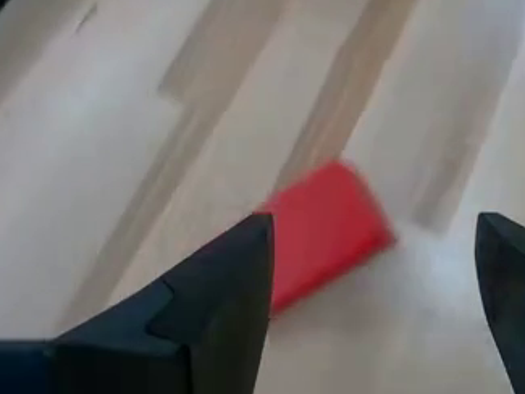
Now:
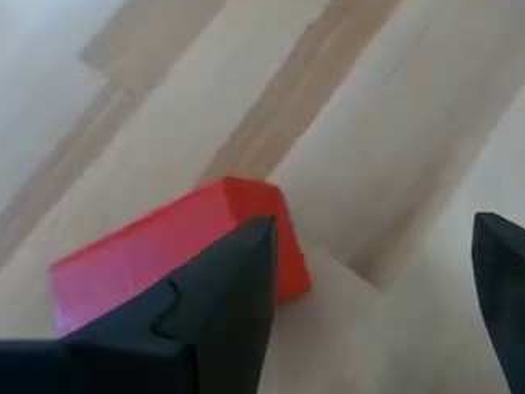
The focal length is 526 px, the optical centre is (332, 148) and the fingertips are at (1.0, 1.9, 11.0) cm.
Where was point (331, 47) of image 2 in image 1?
[361, 62]
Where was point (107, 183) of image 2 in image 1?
[204, 187]
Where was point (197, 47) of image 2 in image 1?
[254, 73]
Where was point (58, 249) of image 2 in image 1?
[176, 243]
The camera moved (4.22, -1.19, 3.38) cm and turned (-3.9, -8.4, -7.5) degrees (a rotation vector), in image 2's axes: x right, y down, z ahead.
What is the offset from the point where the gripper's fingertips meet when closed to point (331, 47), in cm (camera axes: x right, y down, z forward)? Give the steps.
Same point in image 1: (361, 62)
Lens distortion: small
Without the rotation = (361, 62) rotated by (3.9, 8.4, 7.5) degrees = (454, 32)
Shift in x = 454 - 331 = 123 px
Pixels from centre = 454 - 332 = 122 px
Depth = (focal length * move right - pixels from centre * move ahead) / shift = (526 * 4.22 - 122 * 3.38) / 123 = (2219.72 - 412.36) / 123 = 1807.36 / 123 = 14.7 cm
Right of the camera = (x - centre x) * depth / focal length = (331 - 332) * 14.7 / 526 = 0.0 cm
Down from the camera = (y - centre y) * depth / focal length = (47 - 148) * 14.7 / 526 = -2.8 cm
Offset = (right, down, depth) - fingertips = (0.0, -2.8, 14.7) - (1.0, 1.9, 11.0) = (-1.0, -4.7, 3.7) cm
Is that point where the fingertips would close? no
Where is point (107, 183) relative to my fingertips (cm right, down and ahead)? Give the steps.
Same point in image 1: (204, 187)
Lens distortion: small
Without the rotation = (204, 187) rotated by (3.9, 8.4, 7.5) degrees = (282, 139)
Shift in x = 282 - 107 = 175 px
Pixels from centre = 282 - 332 = -50 px
Depth = (focal length * move right - pixels from centre * move ahead) / shift = (526 * 4.22 - (-50) * 3.38) / 175 = (2219.72 - (-169)) / 175 = 2388.72 / 175 = 13.6 cm
Right of the camera = (x - centre x) * depth / focal length = (107 - 332) * 13.6 / 526 = -5.8 cm
Down from the camera = (y - centre y) * depth / focal length = (183 - 148) * 13.6 / 526 = 0.9 cm
Offset = (right, down, depth) - fingertips = (-5.8, 0.9, 13.6) - (1.0, 1.9, 11.0) = (-6.8, -1.0, 2.6) cm
Is that point where the fingertips would close? no
